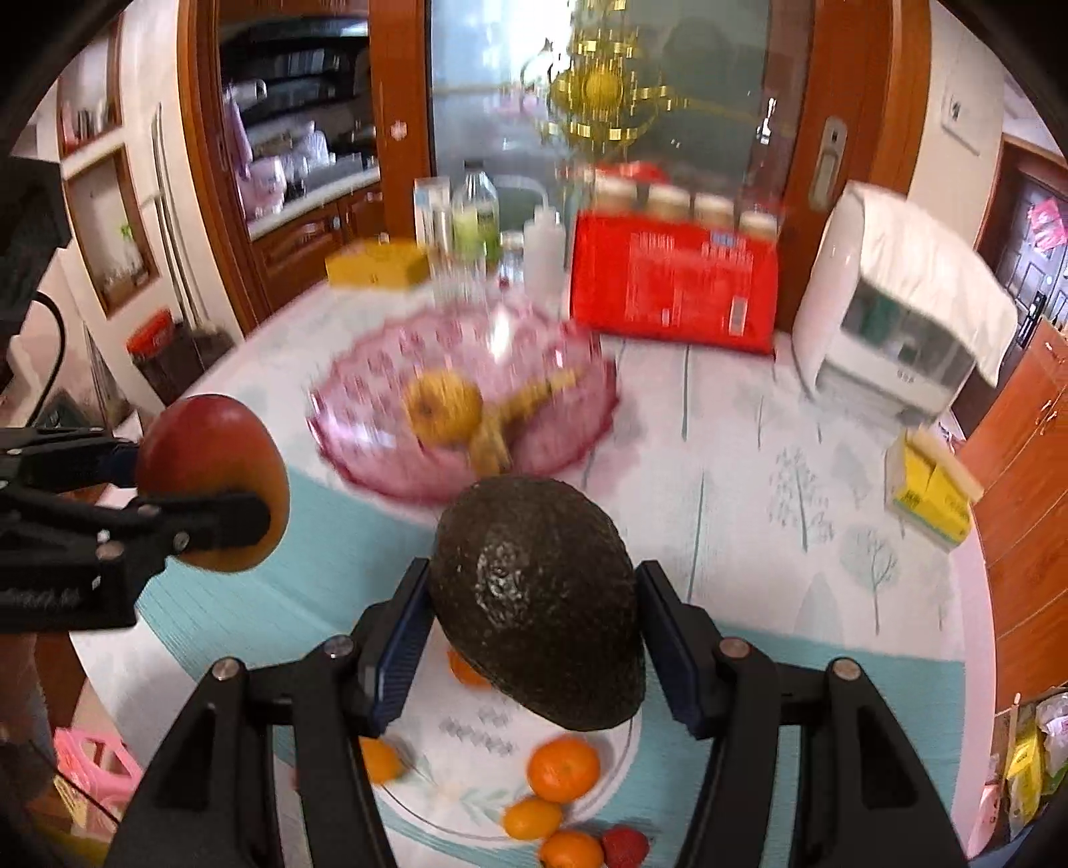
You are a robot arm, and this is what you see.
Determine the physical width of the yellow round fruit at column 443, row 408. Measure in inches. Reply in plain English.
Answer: A gripper closing on the yellow round fruit at column 443, row 408 needs an opening of about 2.7 inches.
